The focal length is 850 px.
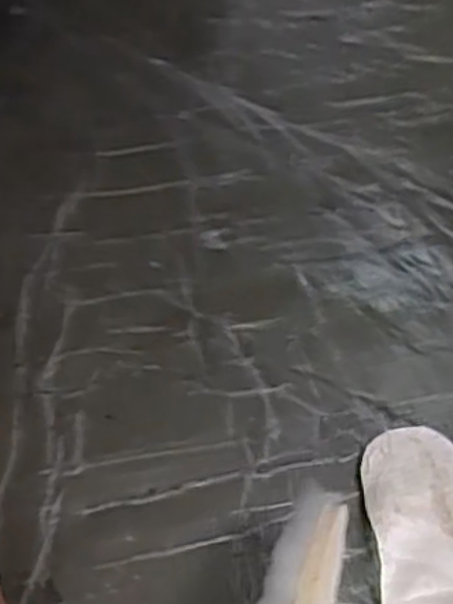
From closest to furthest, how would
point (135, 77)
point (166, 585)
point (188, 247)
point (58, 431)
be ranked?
1. point (166, 585)
2. point (58, 431)
3. point (188, 247)
4. point (135, 77)

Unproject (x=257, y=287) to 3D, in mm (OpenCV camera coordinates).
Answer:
(23, -9, 615)

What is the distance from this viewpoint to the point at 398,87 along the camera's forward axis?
2.368 ft

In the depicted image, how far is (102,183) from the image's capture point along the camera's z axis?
65.8cm

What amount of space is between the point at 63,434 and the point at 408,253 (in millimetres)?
280

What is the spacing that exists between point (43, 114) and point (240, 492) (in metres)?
0.354

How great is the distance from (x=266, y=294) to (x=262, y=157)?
12.2cm

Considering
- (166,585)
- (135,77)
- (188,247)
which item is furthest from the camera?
(135,77)

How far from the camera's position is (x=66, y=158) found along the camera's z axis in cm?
67.1

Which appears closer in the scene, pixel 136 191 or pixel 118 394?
pixel 118 394

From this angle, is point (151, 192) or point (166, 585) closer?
point (166, 585)

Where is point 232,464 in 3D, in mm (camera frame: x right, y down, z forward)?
(4, 105, 540)

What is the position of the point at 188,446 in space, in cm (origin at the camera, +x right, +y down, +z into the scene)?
(-2.5, 9.5, 55.0)

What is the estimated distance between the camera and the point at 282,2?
29.51 inches

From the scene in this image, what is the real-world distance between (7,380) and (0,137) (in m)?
0.207

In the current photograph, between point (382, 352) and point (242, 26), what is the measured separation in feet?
1.036

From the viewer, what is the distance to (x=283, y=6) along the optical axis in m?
0.750

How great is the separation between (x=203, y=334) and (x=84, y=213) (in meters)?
0.132

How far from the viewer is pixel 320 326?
0.598m

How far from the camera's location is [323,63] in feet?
2.398

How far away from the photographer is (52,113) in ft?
2.307

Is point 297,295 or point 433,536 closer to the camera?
point 433,536

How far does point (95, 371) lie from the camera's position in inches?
22.78
